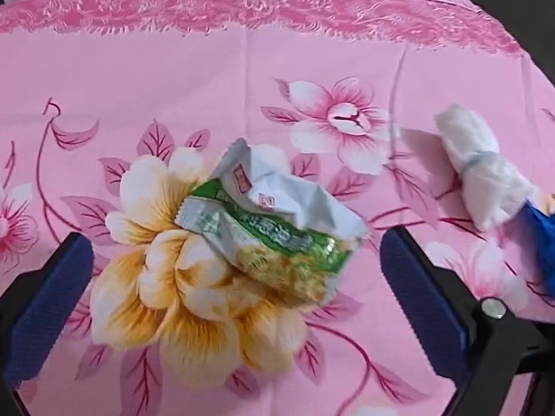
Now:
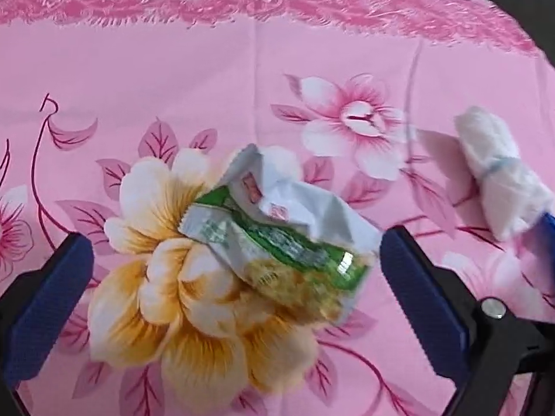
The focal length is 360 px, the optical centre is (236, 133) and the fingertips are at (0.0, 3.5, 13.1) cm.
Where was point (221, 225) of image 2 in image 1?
[214, 216]
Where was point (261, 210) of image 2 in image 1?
[250, 199]
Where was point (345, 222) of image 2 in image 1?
[329, 210]
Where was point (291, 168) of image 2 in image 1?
[279, 163]
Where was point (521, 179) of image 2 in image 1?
[499, 171]
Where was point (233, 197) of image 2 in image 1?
[224, 188]
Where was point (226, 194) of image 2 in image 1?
[219, 186]
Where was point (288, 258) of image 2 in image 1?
[276, 245]
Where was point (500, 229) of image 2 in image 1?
[481, 219]
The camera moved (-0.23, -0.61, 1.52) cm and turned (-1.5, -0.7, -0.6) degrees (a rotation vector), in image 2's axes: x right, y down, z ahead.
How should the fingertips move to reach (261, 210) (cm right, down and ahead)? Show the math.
Same point in image 1: (250, 199)
Lens distortion: small
Corrected for the turn = (250, 199) rotated by (1.5, 0.7, 0.6) degrees = (254, 190)
Disparity in y = 190 − 210 = -20 px
Pixels from centre = 190 − 133 = 57 px
Depth = (focal length × move down − pixels from centre × move ahead) / disparity = (360 × (-0.61) − 57 × 1.52) / (-20) = (-219.6 − 86.64) / (-20) = -306.24 / (-20) = 15.3 cm
Right of the camera = (x − centre x) × depth / focal length = (261 − 236) × 15.3 / 360 = 1.1 cm
Down from the camera = (y − centre y) × depth / focal length = (210 − 133) × 15.3 / 360 = 3.3 cm
Offset = (right, down, depth) − fingertips = (1.1, 3.3, 15.3) − (0.0, 3.5, 13.1) = (1.1, -0.2, 2.2) cm
Would closing now pinch that exact spot? no
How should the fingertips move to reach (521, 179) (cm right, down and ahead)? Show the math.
Same point in image 1: (499, 171)
Lens distortion: too large to triangulate
Depth ≈ 15.2 cm
Right of the camera ≈ 15.8 cm
Down from the camera ≈ 2.5 cm
Offset = (right, down, depth) − fingertips = (15.8, 2.5, 15.2) − (0.0, 3.5, 13.1) = (15.8, -1.0, 2.1) cm
Would closing now pinch that exact spot? no
